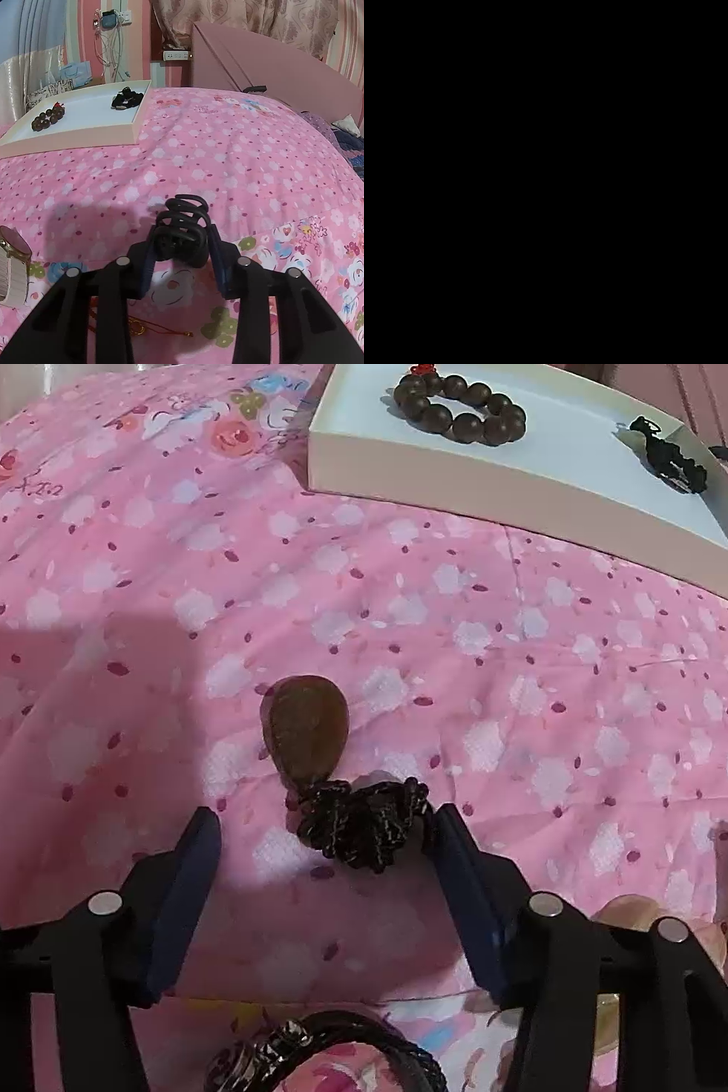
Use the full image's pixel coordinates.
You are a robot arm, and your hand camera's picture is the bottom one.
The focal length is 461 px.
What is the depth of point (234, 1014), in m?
0.097
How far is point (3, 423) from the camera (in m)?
0.268
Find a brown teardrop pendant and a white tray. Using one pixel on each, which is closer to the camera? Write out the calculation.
Brown teardrop pendant: at (307, 732), depth ≈ 13.6 cm
White tray: at (472, 482), depth ≈ 18.4 cm
Comparison: 13.6 < 18.4
Closer: brown teardrop pendant
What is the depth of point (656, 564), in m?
0.192
